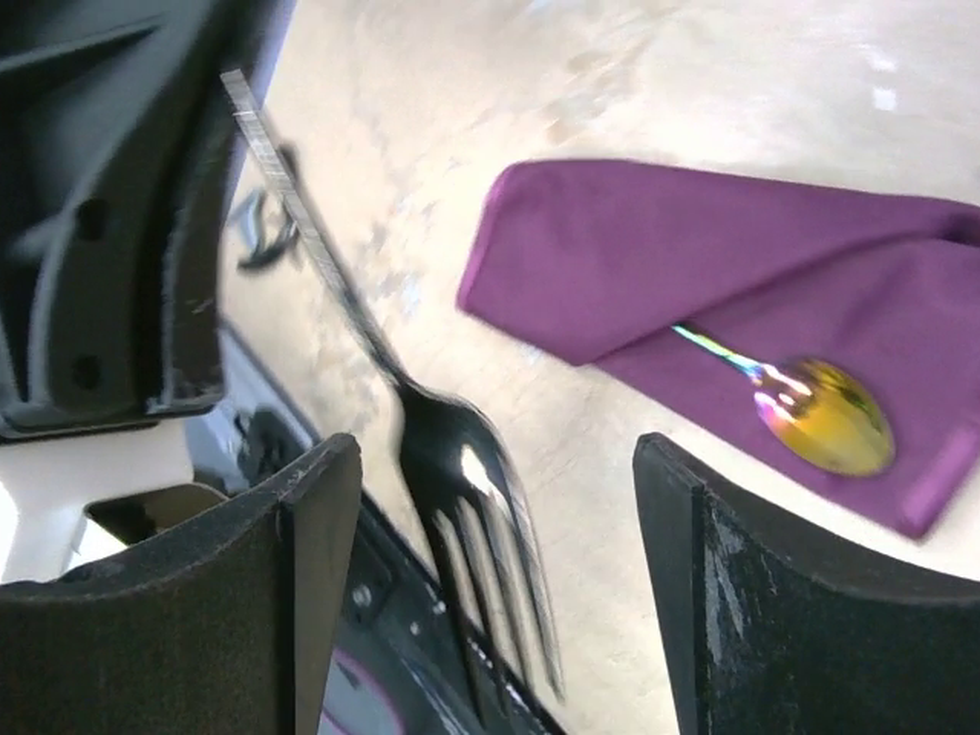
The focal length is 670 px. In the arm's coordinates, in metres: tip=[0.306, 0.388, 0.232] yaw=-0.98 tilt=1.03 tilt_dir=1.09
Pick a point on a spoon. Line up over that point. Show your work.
Spoon: pixel (818, 409)
Spot straight below the gripper: (772, 397)
Gap right in the image ≈ 0.022 m
Gap up in the image ≈ -0.004 m
Image right, in the arm's axes = (cos(yaw), sin(yaw)) = (cos(-0.98), sin(-0.98)) = (0.557, -0.830)
Image up, in the arm's axes = (-sin(yaw), cos(yaw)) = (0.830, 0.557)
Move = gap right × image right + gap up × image up = 0.022 × (0.557, -0.830) + (-0.004) × (0.830, 0.557) = (0.009, -0.020) m
Goal = tip + move = (0.306, 0.388) + (0.009, -0.020) = (0.315, 0.368) m
Length of the move = √(0.009² + (-0.020)²) = 0.022 m
Lined up already (within 0.02 m)? 0.022 ≥ 0.02, so no
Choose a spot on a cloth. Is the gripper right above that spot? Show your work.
Cloth: pixel (899, 287)
Spot straight below the gripper: (772, 397)
Gap right in the image ≈ 0.053 m
Gap up in the image ≈ 0.046 m
Image right, in the arm's axes = (cos(yaw), sin(yaw)) = (cos(-0.98), sin(-0.98)) = (0.557, -0.830)
Image up, in the arm's axes = (-sin(yaw), cos(yaw)) = (0.830, 0.557)
Move = gap right × image right + gap up × image up = 0.053 × (0.557, -0.830) + 0.046 × (0.830, 0.557) = (0.068, -0.018) m
Goal = tip + move = (0.306, 0.388) + (0.068, -0.018) = (0.374, 0.370) m
Length of the move = √(0.068² + (-0.018)²) = 0.070 m
Lined up (within 0.02 m)? 0.070 ≥ 0.02, so no
